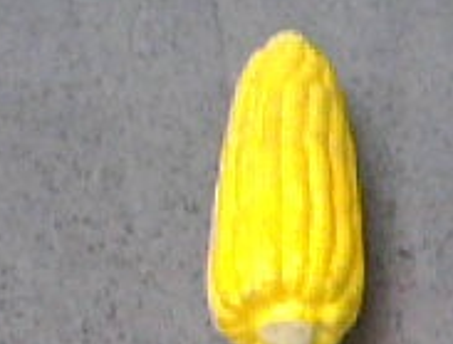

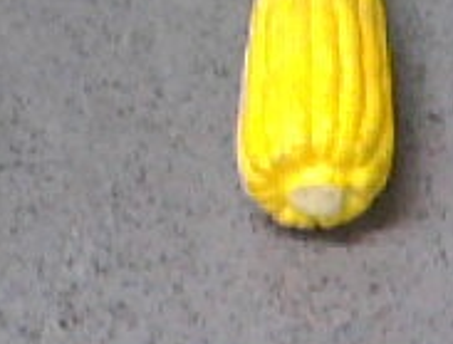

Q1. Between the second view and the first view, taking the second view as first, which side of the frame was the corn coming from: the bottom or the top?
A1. the top

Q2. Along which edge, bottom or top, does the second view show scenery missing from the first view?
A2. bottom

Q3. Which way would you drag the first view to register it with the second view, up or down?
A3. up

